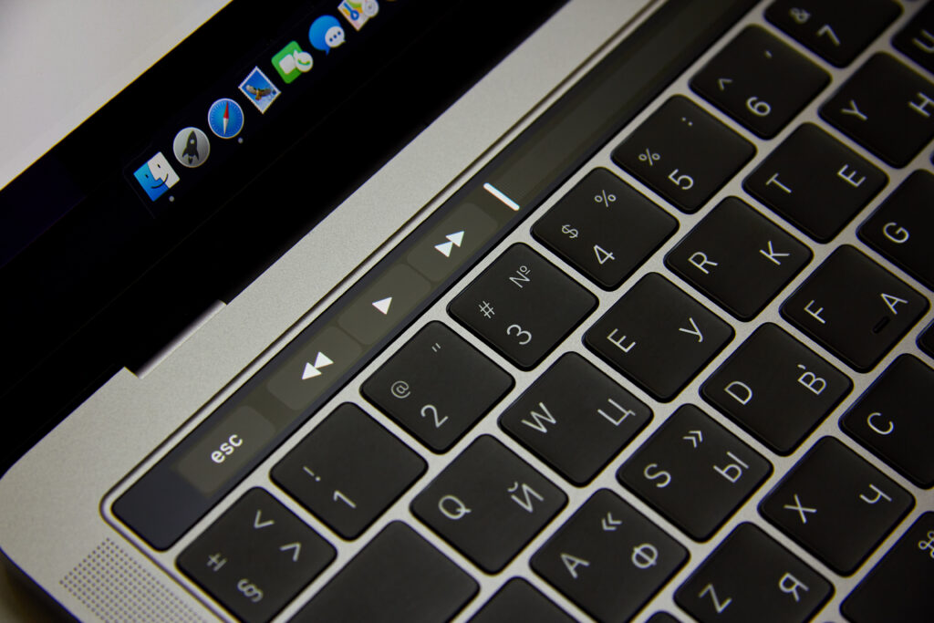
**Ignore everything else; how wide is the keyboard key at (348, 470)? Tell me briefly.**
roughly 0.019 meters

**width of the number key at (760, 81)? Tell me briefly.**
0.016 meters or so.

**Depth of the number key at (760, 81) from the viewer? Tell me briefly.**
Looks like 0.204 meters.

